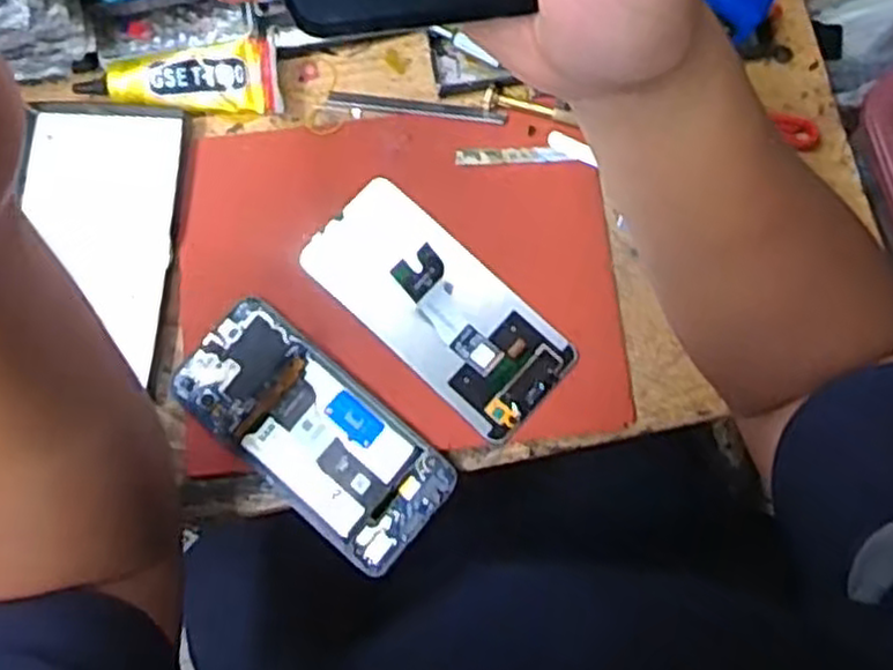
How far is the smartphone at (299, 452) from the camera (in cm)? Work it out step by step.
Opposite edges: (201, 340), (422, 531)
Real span across the view: about 16.5 cm
Apparent span = sqrt((422 - 201)^2 + (531 - 340)^2) = 292 px
Focal length: about 840 px
Depth = focal length * real span / apparent span = 840 * 16.5 / 292 = 47.5 cm
